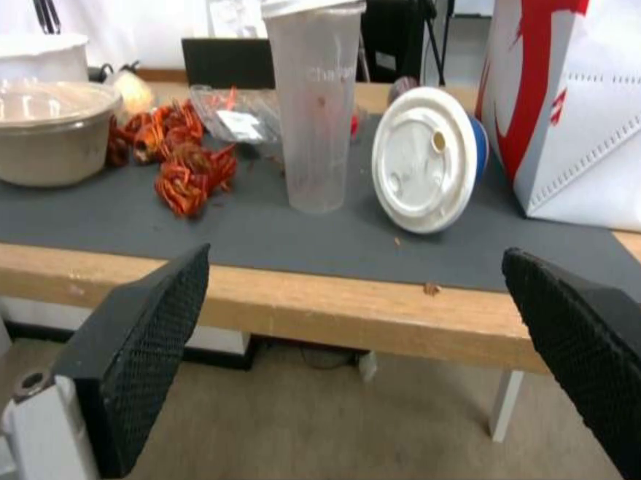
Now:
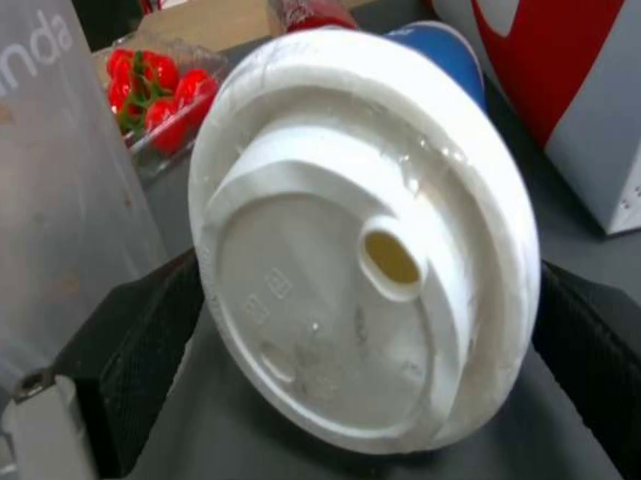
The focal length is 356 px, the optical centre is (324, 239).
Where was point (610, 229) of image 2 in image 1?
[527, 214]
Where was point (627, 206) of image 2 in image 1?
[533, 203]
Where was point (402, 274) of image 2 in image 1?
[441, 146]
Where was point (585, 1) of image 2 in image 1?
[527, 123]
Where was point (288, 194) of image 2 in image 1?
[416, 121]
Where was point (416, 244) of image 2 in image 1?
[445, 137]
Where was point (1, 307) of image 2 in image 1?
[318, 133]
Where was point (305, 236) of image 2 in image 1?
[418, 134]
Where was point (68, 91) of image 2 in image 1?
[353, 83]
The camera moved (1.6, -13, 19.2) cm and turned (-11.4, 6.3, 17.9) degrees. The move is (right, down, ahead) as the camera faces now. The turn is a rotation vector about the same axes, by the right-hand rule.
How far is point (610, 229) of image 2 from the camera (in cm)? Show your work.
Match in image 1: (527, 214)
Lens distortion: small
With the camera's turn undone = (527, 214) rotated by (11.4, -6.3, -17.9) degrees = (459, 89)
Shift in x = 459 - 610 = -151 px
Pixels from centre = 459 - 324 = 135 px
Depth = (focal length * move right - pixels from centre * move ahead) / shift = (356 * 1.6 - 135 * 19.2) / (-151) = (569.6 - 2592) / (-151) = -2022.4 / (-151) = 13.4 cm
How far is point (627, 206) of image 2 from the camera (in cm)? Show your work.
Match in image 1: (533, 203)
Lens distortion: small, but non-square pixels can throw off triangulation
Depth by eye: about 13.0 cm
